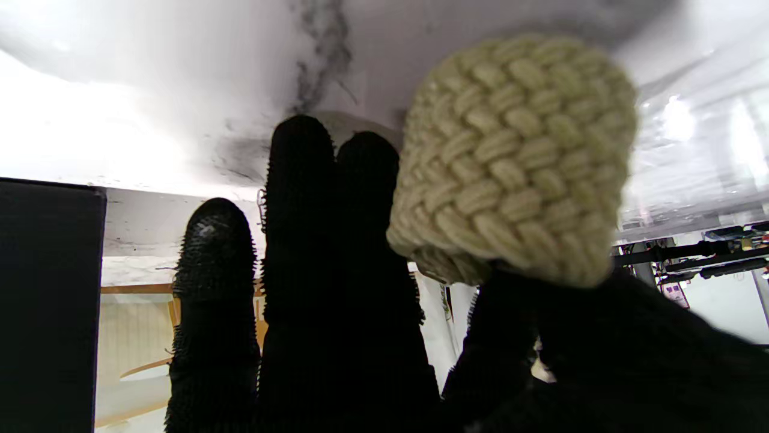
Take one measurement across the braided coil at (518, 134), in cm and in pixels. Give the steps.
True size ≈ 4.4 cm
Endpoints: (497, 259), (536, 35)
Size in the image = sqrt((536 - 497)^2 + (259 - 35)^2) = 227 px
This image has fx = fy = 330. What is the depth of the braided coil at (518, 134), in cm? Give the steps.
Depth = focal length * true size / size in the image = 330 * 4.4 / 227 = 6.4 cm
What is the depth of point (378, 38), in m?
0.06
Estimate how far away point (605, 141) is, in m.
0.06
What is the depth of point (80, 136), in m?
0.08
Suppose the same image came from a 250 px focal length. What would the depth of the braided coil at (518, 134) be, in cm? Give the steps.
Depth = focal length * true size / size in the image = 250 * 4.4 / 227 = 4.8 cm
